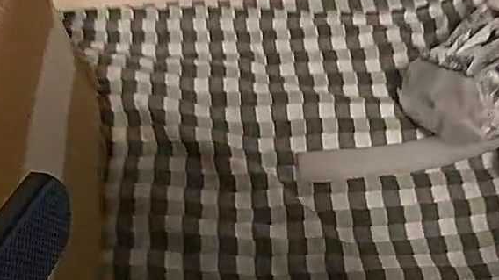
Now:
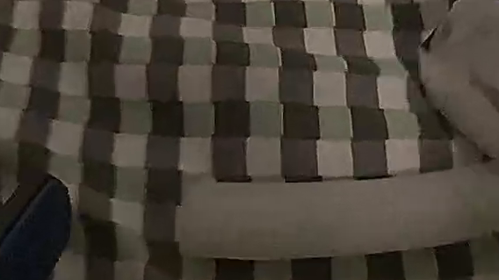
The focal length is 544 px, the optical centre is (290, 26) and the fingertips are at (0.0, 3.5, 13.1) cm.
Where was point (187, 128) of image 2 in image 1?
[294, 132]
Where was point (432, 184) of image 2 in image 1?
[409, 147]
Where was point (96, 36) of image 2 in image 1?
[243, 93]
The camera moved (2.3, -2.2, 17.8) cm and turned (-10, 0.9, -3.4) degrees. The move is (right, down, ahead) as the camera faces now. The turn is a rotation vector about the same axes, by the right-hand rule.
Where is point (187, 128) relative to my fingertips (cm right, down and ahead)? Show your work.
Match in image 1: (294, 132)
Lens distortion: small
With the camera's turn undone = (294, 132) rotated by (10, -0.9, 3.4) degrees = (282, 36)
Parallax in x = 282 − 187 = 95 px
Pixels from centre = 282 − 290 = -8 px
Depth = (focal length × move right − pixels from centre × move ahead) ÷ parallax = (544 × 2.3 − (-8) × 17.8) ÷ 95 = (1251.2 − (-142.4)) ÷ 95 = 1393.6 ÷ 95 = 14.7 cm
Right of the camera = (x − centre x) × depth ÷ focal length = (187 − 290) × 14.7 ÷ 544 = -2.8 cm
Down from the camera = (y − centre y) × depth ÷ focal length = (128 − 26) × 14.7 ÷ 544 = 2.8 cm
Offset = (right, down, depth) − fingertips = (-2.8, 2.8, 14.7) − (0.0, 3.5, 13.1) = (-2.8, -0.7, 1.6) cm
Between the fingers? no
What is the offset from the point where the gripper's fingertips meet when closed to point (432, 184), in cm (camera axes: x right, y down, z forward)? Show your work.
Match in image 1: (409, 147)
Lens distortion: noticeable, but triangulation still works here
With the camera's turn undone = (409, 147) rotated by (10, -0.9, 3.4) degrees = (393, 56)
Parallax in y = 56 − 184 = -128 px
Pixels from centre = 56 − 26 = 30 px
Depth = (focal length × move down − pixels from centre × move ahead) ÷ parallax = (544 × (-2.2) − 30 × 17.8) ÷ (-128) = (-1196.8 − 534) ÷ (-128) = -1730.8 ÷ (-128) = 13.5 cm
Right of the camera ≈ 3.7 cm
Down from the camera ≈ 4.2 cm
Offset = (right, down, depth) − fingertips = (3.7, 4.2, 13.5) − (0.0, 3.5, 13.1) = (3.7, 0.7, 0.4) cm
Between the fingers? maybe
